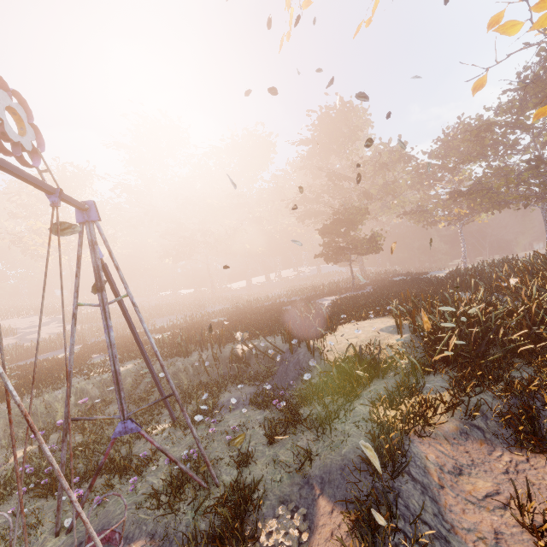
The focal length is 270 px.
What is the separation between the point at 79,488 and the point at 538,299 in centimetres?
1353

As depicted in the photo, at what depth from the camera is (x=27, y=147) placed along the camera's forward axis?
3.98 m

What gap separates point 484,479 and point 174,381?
10268 millimetres

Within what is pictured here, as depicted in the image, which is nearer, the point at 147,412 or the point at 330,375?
the point at 330,375

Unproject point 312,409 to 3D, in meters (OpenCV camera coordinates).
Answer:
(1.01, 3.53, 7.08)

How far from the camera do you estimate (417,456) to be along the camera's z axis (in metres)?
5.01

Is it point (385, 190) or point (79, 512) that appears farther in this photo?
point (385, 190)

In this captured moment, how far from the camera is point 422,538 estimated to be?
12.2 ft

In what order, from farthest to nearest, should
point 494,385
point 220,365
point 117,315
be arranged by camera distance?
1. point 117,315
2. point 220,365
3. point 494,385

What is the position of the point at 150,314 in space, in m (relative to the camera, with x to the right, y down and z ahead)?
(-18.89, 6.25, 42.12)

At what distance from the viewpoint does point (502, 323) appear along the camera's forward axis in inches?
340

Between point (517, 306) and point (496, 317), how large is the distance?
68 cm

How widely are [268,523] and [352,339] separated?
711 centimetres

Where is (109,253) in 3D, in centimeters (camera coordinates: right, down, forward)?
(-331, -41, 553)

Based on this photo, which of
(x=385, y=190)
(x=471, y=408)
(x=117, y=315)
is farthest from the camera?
(x=117, y=315)

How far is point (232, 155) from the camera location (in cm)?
5762

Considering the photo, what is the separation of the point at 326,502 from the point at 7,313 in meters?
66.4

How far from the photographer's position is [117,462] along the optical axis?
22.5 feet

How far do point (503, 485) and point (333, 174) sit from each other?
35271 mm

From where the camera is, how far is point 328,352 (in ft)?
33.2

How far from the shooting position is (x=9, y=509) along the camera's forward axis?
230 inches

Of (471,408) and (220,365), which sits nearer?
(471,408)

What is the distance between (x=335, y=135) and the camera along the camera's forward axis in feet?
132
